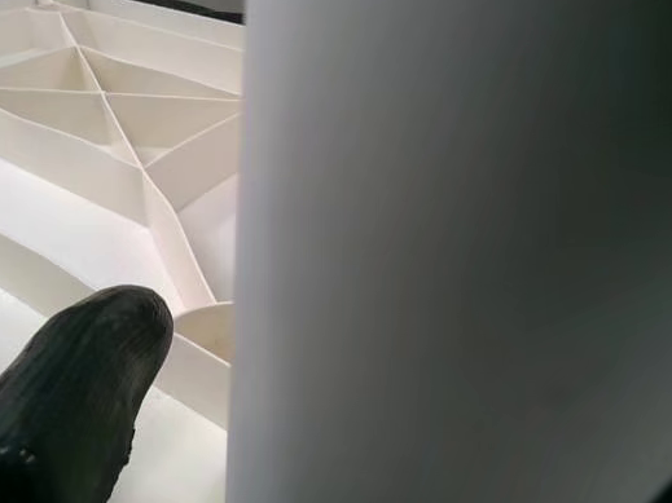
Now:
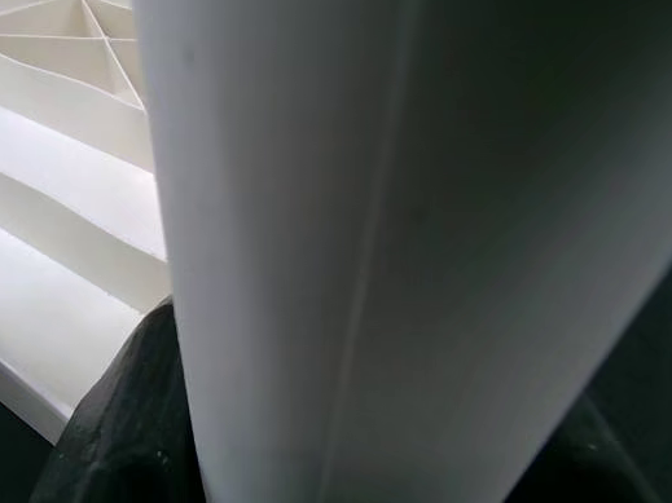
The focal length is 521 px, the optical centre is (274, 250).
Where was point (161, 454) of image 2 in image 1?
on the gripper
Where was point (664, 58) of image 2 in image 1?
out of view
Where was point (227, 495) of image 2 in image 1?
out of view
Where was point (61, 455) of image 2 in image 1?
on the gripper
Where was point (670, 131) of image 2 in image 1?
out of view
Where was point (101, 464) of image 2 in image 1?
on the gripper
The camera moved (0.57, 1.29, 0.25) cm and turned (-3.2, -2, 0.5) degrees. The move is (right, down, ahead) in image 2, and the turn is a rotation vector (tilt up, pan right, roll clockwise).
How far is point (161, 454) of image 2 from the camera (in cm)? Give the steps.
Same point in image 1: it moves with the camera, so can't triangulate
Depth by eye ≈ 5.5 cm
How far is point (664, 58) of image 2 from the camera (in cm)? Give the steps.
Same point in image 1: out of view, so can't triangulate
Depth by eye ≈ 3.8 cm
